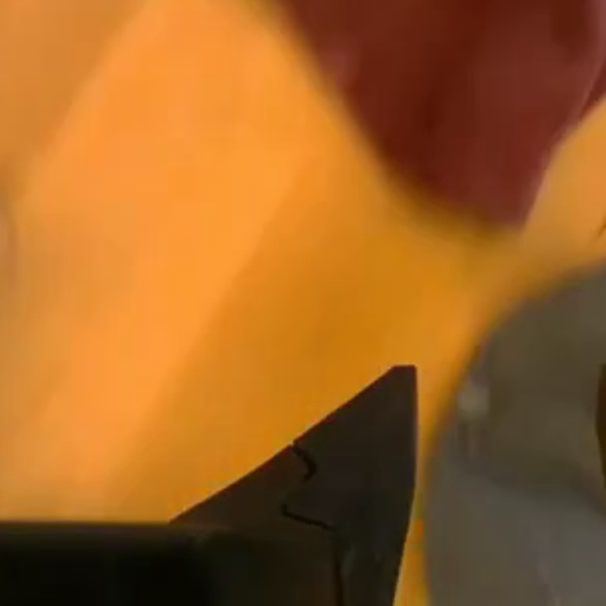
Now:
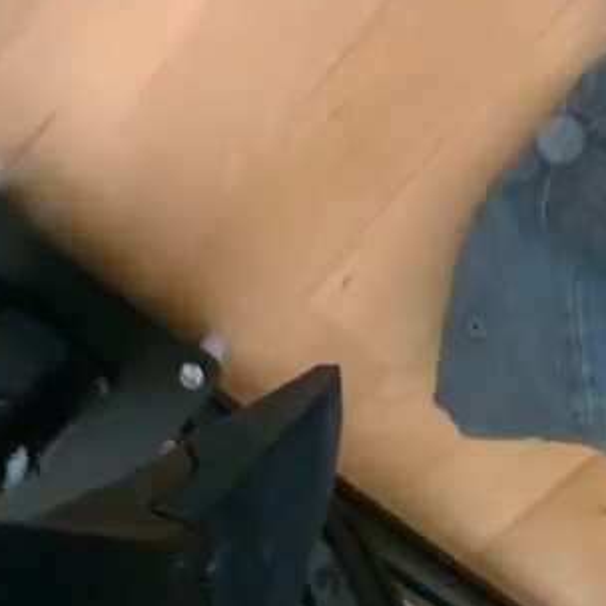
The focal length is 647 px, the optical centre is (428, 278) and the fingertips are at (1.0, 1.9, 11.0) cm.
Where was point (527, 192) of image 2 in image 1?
[459, 445]
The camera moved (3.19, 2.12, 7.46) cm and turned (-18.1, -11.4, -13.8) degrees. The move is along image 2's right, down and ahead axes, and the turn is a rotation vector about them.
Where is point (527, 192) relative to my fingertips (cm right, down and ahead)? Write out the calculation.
Same point in image 1: (459, 445)
Lens distortion: small
Without the rotation = (459, 445) rotated by (18.1, 11.4, 13.8) degrees = (571, 258)
Parallax in y = 258 - 192 = 66 px
Pixels from centre = 258 - 278 = -20 px
Depth = (focal length × move down - pixels from centre × move ahead) / parallax = (647 × 2.12 - (-20) × 7.46) / 66 = (1371.64 - (-149.2)) / 66 = 1520.84 / 66 = 23.0 cm
Right of the camera = (x - centre x) × depth / focal length = (527 - 428) × 23.0 / 647 = 3.5 cm
Down from the camera = (y - centre y) × depth / focal length = (192 - 278) × 23.0 / 647 = -3.1 cm
Offset = (right, down, depth) - fingertips = (3.5, -3.1, 23.0) - (1.0, 1.9, 11.0) = (2.5, -5.0, 12.0) cm
If I closed now, would that point be between the fingertips? no
